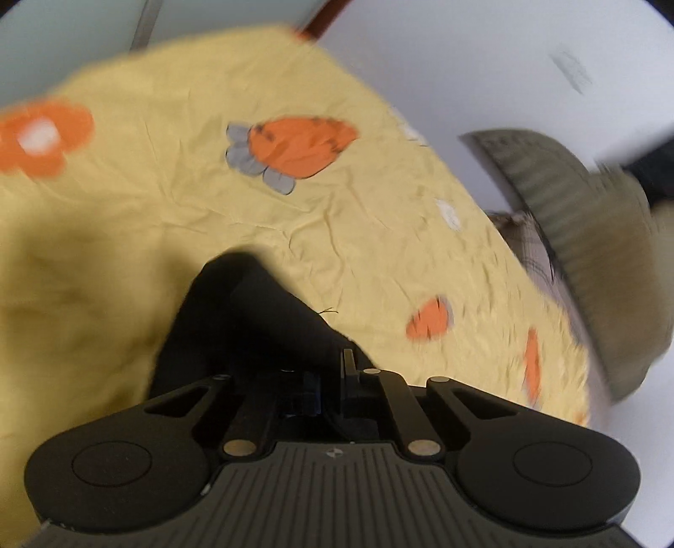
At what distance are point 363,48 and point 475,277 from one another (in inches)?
41.60

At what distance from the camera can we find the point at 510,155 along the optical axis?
0.975 m

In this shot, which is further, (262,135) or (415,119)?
(415,119)

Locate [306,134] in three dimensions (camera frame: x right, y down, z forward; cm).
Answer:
(-3.3, -17.5, 33.9)

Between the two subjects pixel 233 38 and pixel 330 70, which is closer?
pixel 233 38

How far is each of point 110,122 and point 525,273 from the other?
0.804 m

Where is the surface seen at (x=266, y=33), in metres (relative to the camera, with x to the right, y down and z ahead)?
(-0.112, -0.411, 0.383)

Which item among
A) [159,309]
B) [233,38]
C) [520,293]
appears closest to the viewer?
[159,309]

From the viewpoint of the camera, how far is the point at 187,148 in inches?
9.19

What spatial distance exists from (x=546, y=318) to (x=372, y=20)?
1.185 metres

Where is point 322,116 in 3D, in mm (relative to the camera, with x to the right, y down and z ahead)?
(-16, -221, 373)

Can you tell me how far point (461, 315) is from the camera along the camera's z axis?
39.8 cm

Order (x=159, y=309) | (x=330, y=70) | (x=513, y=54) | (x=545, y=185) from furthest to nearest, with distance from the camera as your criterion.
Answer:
(x=545, y=185), (x=513, y=54), (x=330, y=70), (x=159, y=309)

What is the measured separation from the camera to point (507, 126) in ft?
3.071

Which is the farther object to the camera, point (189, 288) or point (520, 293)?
point (520, 293)

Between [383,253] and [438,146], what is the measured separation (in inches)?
39.59

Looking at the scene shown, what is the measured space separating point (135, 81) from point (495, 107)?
1154mm

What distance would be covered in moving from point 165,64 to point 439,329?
17.26 inches

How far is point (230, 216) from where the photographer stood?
0.241 metres

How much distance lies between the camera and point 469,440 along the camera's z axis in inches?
2.42

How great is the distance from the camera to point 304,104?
36.1 cm

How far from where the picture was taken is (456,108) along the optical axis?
991 mm

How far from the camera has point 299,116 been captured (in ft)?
1.128
